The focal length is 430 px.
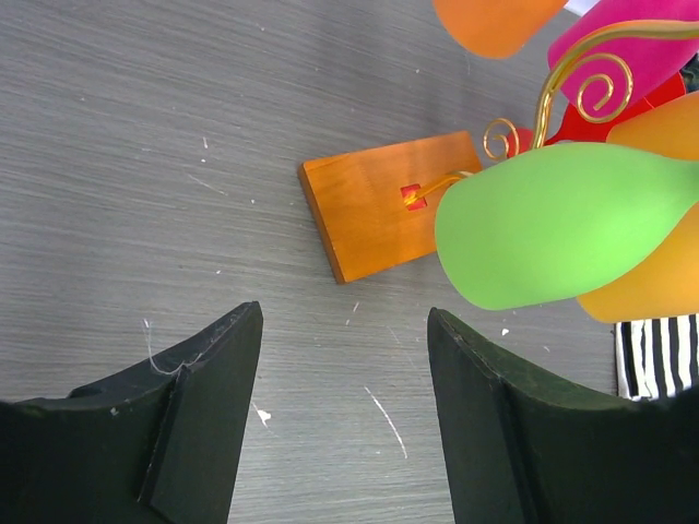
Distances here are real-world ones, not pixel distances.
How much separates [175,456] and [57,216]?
32.6cm

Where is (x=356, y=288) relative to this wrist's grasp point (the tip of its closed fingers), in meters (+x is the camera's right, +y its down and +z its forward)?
(0.009, 0.007, 0.269)

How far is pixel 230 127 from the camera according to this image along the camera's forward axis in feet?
1.311

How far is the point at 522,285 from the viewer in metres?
0.211

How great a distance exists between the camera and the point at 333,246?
0.396m

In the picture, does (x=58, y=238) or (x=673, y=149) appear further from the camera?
(x=58, y=238)

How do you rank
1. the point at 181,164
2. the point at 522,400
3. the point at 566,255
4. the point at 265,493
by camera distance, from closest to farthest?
1. the point at 522,400
2. the point at 566,255
3. the point at 265,493
4. the point at 181,164

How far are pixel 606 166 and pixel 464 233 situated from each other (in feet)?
0.234

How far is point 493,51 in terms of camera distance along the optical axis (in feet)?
0.955

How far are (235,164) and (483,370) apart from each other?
13.87 inches

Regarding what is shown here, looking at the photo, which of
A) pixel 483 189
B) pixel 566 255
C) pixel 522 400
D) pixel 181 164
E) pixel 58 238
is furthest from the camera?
pixel 181 164

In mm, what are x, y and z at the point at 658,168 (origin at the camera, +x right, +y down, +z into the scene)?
(125, -39, 171)

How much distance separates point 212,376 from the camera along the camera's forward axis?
96mm

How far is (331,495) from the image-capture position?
1.209 feet

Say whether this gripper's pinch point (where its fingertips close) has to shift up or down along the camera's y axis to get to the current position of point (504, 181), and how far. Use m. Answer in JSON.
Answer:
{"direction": "up", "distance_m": 0.057}

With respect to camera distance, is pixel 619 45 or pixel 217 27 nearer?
pixel 619 45

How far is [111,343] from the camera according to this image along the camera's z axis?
32.6 centimetres

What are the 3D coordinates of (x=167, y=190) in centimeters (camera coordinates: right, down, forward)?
(-15.6, -6.3, 36.5)

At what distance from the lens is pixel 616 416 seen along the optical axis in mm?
45

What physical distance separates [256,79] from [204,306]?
229 mm

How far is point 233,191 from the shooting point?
1.272ft

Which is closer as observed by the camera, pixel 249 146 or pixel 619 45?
pixel 619 45

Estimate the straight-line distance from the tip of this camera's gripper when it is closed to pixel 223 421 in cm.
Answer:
5.7

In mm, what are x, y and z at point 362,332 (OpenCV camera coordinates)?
(12, 65, 411)

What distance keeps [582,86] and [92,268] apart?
1.321ft

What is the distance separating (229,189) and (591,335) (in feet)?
1.533

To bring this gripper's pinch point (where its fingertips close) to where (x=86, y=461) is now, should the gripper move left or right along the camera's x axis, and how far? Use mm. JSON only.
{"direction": "left", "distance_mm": 32}
